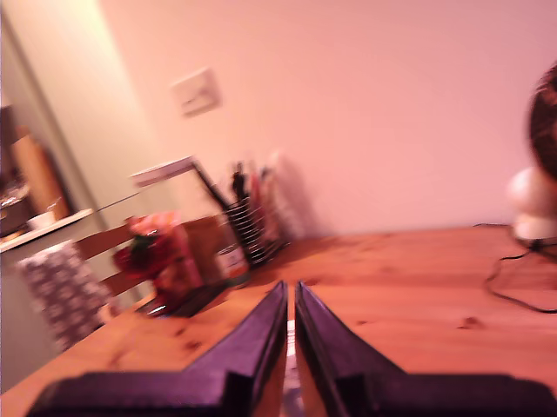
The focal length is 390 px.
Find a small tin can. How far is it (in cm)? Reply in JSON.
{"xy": [231, 261], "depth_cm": 83.8}
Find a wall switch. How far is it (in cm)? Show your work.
Pixel: (197, 92)
Endpoints: (189, 75), (204, 112)
Size in pixels = sqrt((204 - 189)**2 + (112 - 75)**2) = 40 px
Actual size ~ 9.8 cm
Depth = focal length * actual size / size in pixels = 390 * 9.8 / 40 = 95.6 cm
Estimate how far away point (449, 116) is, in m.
0.719
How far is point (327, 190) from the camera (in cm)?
93.4
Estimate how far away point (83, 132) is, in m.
2.050
